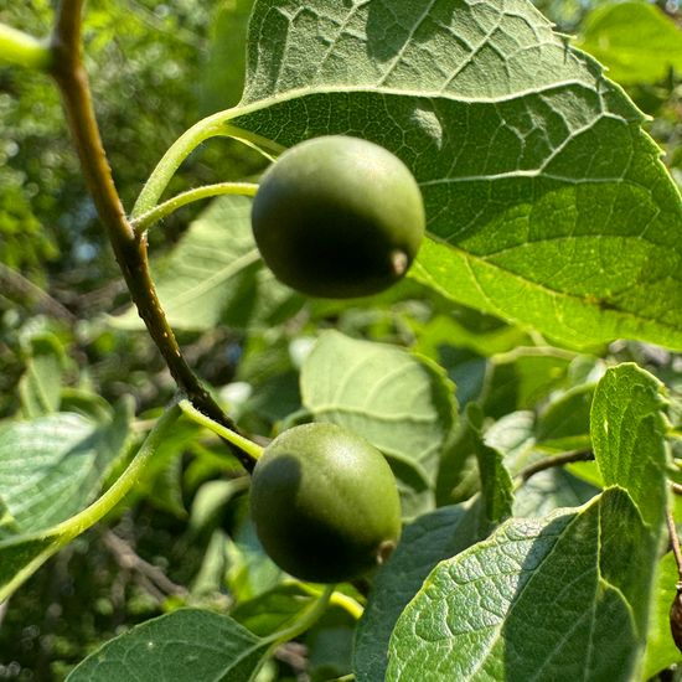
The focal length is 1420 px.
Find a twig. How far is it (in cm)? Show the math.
Position in the image: (140, 566)
Opposite edges: (103, 536), (182, 595)
Apparent size = sqrt((182 - 103)^2 + (595 - 536)^2) = 99 px
Real size ≈ 1.5 cm
Depth = focal length * real size / apparent size = 1420 * 1.5 / 99 = 21.5 cm
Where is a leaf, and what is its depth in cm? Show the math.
Position in the image: (217, 275)
Opposite edges: (125, 327), (257, 251)
Apparent size = sqrt((257 - 125)^2 + (327 - 251)^2) = 152 px
Real size ≈ 1.5 cm
Depth = focal length * real size / apparent size = 1420 * 1.5 / 152 = 14.0 cm
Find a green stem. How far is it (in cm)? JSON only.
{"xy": [187, 148], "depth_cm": 8.8}
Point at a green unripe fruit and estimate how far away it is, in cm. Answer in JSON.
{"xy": [339, 217], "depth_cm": 8.0}
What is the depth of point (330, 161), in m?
0.080
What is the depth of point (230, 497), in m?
0.164
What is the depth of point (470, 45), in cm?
9.0
